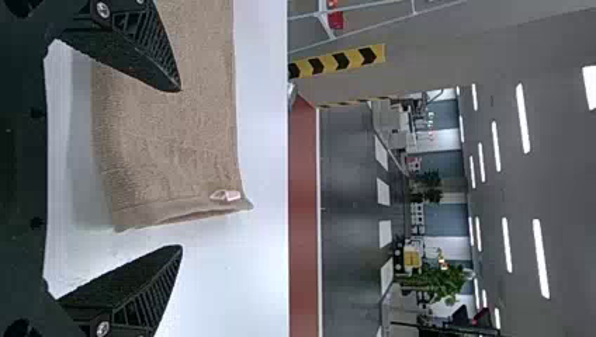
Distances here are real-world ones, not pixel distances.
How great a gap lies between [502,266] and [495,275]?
0.958m

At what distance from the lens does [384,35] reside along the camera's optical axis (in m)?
2.055

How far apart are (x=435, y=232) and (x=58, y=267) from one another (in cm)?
1404.6

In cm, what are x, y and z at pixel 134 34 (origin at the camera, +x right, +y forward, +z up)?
(-8.7, 15.6, 6.9)

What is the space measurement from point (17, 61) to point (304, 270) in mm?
2809

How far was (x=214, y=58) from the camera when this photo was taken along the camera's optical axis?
32.8cm

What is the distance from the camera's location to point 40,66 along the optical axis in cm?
10.5

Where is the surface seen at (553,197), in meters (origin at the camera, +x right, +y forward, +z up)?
(3.721, 4.490, -0.447)

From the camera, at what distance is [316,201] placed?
3.167m

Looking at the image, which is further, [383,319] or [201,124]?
[383,319]

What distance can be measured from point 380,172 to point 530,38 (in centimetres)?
538.0

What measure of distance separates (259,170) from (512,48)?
227.6cm

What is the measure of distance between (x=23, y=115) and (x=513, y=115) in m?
7.557

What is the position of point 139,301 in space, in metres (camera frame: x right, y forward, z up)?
(-0.082, 0.153, -0.068)

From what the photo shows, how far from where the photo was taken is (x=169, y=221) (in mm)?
259

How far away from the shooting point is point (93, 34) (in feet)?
0.474

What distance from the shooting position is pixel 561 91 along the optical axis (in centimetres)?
401.4

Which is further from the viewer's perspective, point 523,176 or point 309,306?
point 523,176

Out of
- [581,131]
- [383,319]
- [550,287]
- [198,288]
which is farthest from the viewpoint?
[383,319]

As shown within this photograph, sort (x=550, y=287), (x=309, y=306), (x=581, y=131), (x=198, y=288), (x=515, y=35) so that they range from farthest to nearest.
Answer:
(x=550, y=287)
(x=581, y=131)
(x=309, y=306)
(x=515, y=35)
(x=198, y=288)

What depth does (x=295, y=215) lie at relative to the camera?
2657 millimetres

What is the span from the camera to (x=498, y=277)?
8397 millimetres
